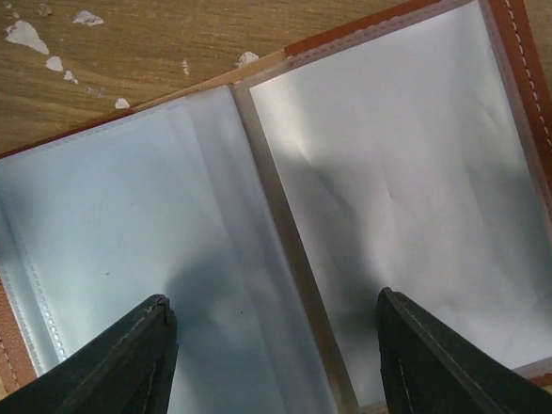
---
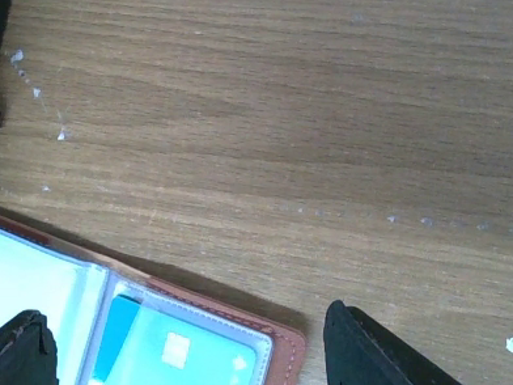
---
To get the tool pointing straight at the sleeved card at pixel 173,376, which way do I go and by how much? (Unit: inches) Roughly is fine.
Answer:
0 inches left / 3 inches down.
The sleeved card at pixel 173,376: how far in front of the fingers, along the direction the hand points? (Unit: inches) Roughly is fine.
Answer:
About 2 inches.
